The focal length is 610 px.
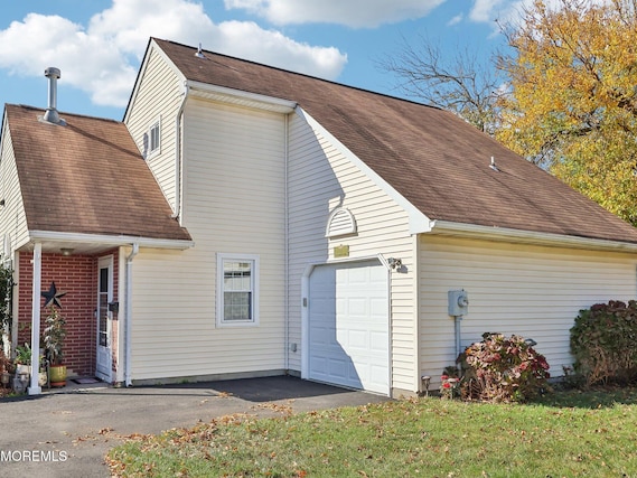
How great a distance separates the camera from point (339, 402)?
30.8 ft

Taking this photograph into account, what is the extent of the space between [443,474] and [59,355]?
25.8 feet

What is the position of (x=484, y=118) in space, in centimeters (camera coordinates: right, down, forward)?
(708, -517, 2593)

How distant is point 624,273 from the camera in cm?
1318

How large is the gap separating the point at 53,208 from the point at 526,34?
664 inches

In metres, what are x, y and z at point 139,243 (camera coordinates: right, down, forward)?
(-3.22, 0.08, 10.84)

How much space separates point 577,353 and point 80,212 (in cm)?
971

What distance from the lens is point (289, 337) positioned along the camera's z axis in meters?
12.5

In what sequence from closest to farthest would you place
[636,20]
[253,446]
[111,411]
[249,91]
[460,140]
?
[253,446]
[111,411]
[249,91]
[460,140]
[636,20]

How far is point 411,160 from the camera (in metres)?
11.6

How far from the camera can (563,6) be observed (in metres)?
19.9

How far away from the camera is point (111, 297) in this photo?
1150 cm

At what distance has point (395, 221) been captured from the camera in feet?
32.4

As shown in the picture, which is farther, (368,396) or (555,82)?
(555,82)

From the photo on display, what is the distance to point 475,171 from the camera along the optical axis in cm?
1275

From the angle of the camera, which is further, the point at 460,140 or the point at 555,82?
the point at 555,82

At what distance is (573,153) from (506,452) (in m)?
14.4

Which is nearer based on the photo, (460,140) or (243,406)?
(243,406)

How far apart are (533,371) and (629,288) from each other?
5.34m

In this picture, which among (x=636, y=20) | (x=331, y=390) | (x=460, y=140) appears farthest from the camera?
(x=636, y=20)

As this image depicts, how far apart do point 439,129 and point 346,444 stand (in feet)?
35.4

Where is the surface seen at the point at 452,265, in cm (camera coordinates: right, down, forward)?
(219, 44, 990)

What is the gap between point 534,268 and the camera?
11213 mm
